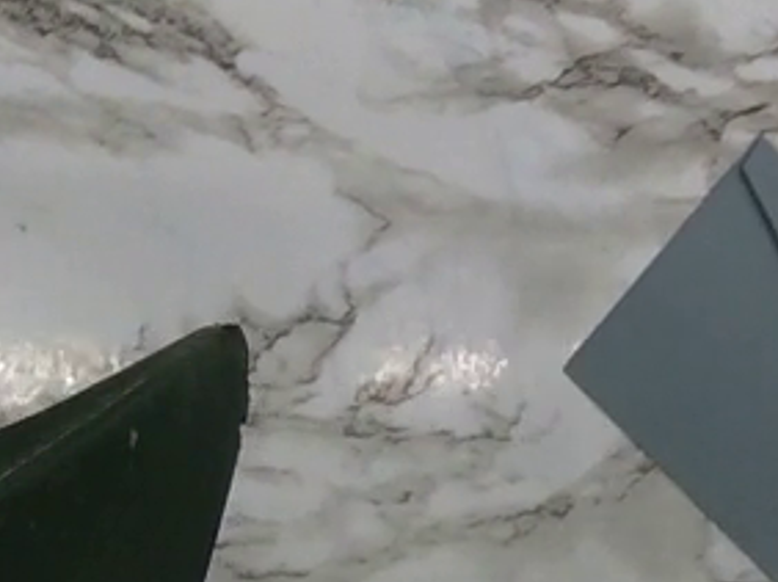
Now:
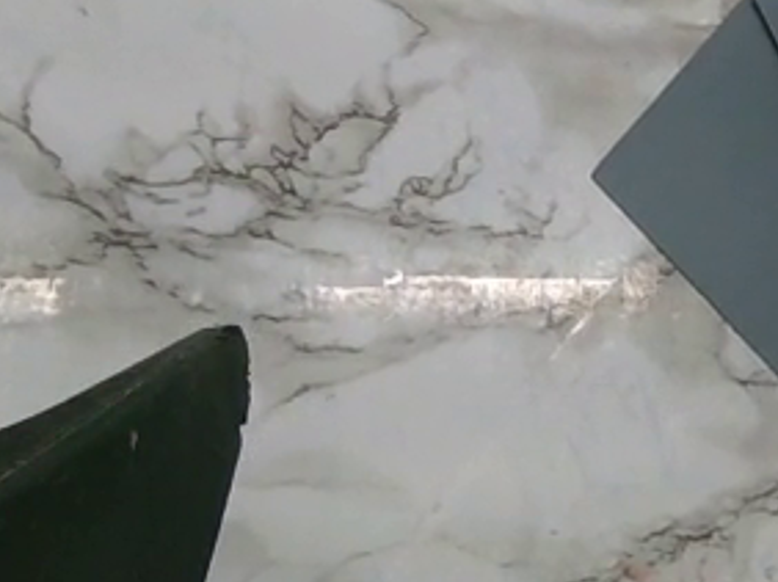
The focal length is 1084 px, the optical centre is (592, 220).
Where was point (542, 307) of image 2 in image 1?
[508, 515]
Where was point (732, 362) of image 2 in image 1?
[717, 564]
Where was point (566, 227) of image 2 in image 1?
[536, 427]
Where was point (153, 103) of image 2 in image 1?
[92, 320]
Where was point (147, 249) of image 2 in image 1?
hidden
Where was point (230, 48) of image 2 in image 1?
[177, 256]
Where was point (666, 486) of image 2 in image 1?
out of view
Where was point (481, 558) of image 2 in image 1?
out of view
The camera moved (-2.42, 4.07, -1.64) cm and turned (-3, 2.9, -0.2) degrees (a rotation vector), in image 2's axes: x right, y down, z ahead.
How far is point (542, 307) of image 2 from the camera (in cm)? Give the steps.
Same point in image 1: (508, 515)
Lens distortion: small
Without the rotation = (508, 515) rotated by (3, -2.9, 0.2) degrees = (453, 456)
Parallax in y = 456 - 307 = 149 px
Pixels from centre = 456 - 220 = 236 px
Depth = (focal length * move down - pixels from centre * move ahead) / parallax = (1084 * 4.07 - 236 * (-1.64)) / 149 = (4411.88 - (-387.04)) / 149 = 4798.92 / 149 = 32.2 cm
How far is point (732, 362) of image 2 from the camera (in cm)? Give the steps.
Same point in image 1: (717, 564)
Lens distortion: small
Without the rotation = (717, 564) rotated by (3, -2.9, 0.2) degrees = (659, 501)
Parallax in y = 501 - 362 = 139 px
Pixels from centre = 501 - 220 = 281 px
Depth = (focal length * move down - pixels from centre * move ahead) / parallax = (1084 * 4.07 - 281 * (-1.64)) / 139 = (4411.88 - (-460.84)) / 139 = 4872.72 / 139 = 35.1 cm
